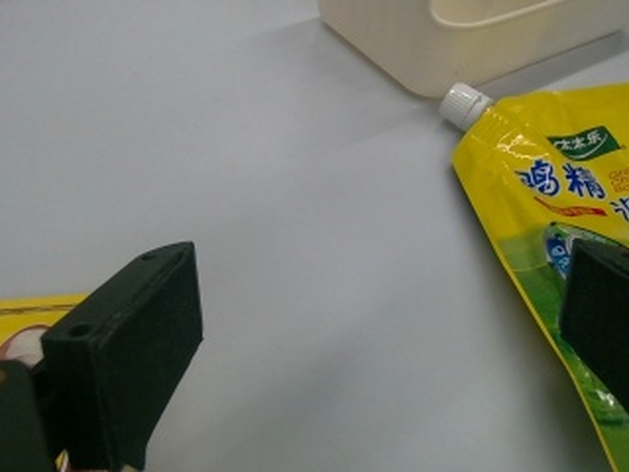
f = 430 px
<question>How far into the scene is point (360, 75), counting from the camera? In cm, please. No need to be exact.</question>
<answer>26</answer>
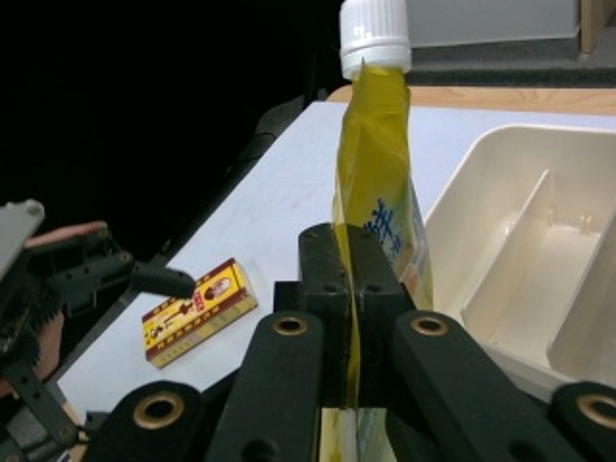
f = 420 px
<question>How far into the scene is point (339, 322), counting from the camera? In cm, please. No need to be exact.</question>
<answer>8</answer>
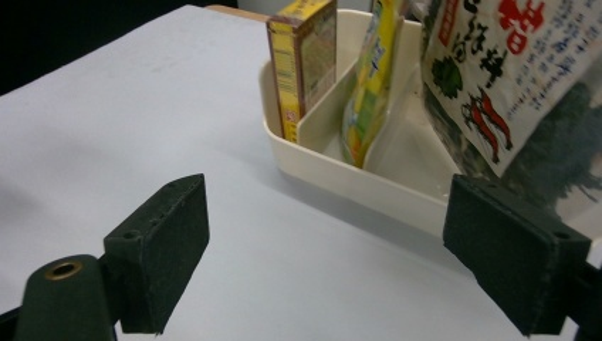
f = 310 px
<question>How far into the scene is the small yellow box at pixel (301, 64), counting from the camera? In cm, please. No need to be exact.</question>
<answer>21</answer>
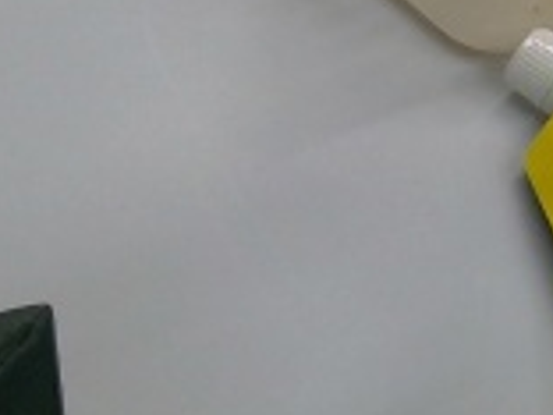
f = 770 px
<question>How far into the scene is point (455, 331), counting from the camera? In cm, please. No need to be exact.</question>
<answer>18</answer>
